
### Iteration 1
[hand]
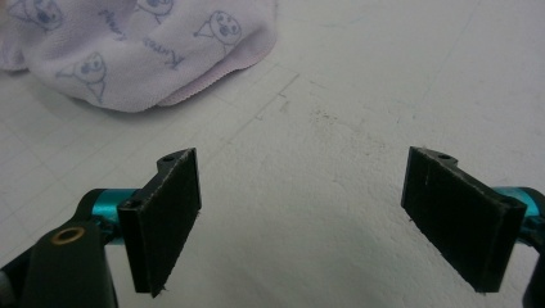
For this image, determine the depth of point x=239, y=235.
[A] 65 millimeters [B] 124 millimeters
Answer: [B] 124 millimeters

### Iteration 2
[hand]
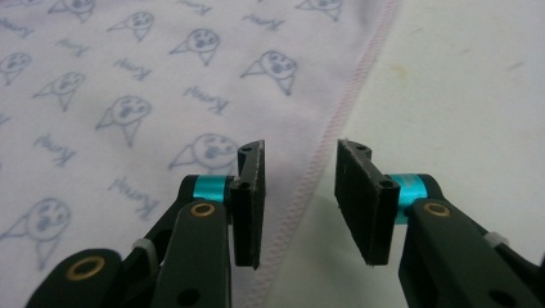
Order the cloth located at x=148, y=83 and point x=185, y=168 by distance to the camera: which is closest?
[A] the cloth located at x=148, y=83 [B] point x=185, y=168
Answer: [B] point x=185, y=168

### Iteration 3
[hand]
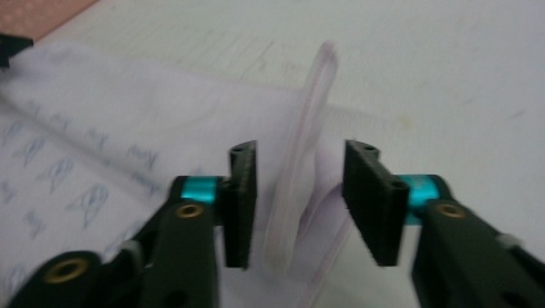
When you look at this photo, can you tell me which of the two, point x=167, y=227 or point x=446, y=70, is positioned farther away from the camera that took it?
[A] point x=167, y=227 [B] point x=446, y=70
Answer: [B] point x=446, y=70
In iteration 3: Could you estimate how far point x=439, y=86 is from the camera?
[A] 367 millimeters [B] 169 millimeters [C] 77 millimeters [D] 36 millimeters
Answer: [B] 169 millimeters
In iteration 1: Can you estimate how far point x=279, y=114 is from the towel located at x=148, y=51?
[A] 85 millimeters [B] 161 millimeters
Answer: [A] 85 millimeters

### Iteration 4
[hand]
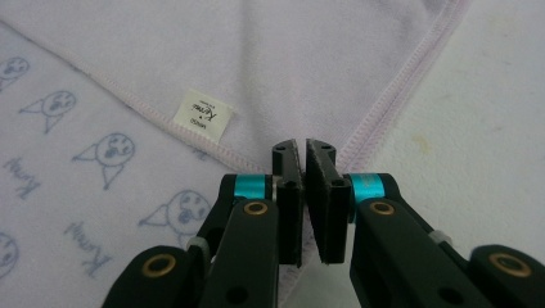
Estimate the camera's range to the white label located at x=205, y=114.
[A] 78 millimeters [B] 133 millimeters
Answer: [B] 133 millimeters
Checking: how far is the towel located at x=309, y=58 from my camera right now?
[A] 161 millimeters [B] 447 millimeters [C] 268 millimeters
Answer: [A] 161 millimeters
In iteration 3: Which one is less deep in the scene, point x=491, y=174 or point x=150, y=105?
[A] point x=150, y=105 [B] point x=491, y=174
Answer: [B] point x=491, y=174
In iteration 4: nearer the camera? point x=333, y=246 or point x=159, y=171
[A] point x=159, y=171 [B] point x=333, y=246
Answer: [B] point x=333, y=246

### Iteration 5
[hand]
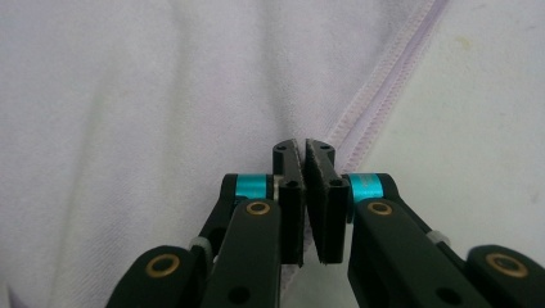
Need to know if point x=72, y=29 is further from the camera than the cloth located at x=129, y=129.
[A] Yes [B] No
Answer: [A] Yes
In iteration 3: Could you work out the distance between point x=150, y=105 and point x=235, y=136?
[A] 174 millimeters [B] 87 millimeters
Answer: [B] 87 millimeters
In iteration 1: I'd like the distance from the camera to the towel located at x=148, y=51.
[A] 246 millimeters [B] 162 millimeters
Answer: [B] 162 millimeters
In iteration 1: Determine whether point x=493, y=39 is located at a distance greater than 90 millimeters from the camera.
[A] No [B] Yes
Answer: [B] Yes
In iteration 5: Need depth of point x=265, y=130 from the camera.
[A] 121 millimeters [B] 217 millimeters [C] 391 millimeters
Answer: [A] 121 millimeters
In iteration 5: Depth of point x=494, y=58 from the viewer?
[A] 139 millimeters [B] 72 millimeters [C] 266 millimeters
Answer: [A] 139 millimeters
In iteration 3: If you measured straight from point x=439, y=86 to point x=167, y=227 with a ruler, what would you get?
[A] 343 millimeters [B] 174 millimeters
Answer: [B] 174 millimeters
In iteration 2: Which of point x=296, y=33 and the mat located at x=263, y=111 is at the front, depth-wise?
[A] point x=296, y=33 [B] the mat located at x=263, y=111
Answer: [B] the mat located at x=263, y=111
